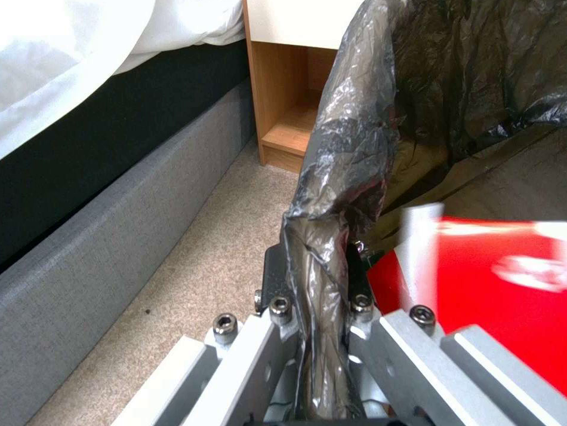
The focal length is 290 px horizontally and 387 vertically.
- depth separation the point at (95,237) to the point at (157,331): 82 millimeters
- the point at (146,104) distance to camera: 451 millimeters
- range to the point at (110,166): 419 millimeters
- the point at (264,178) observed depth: 728 millimeters
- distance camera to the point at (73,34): 283 millimeters
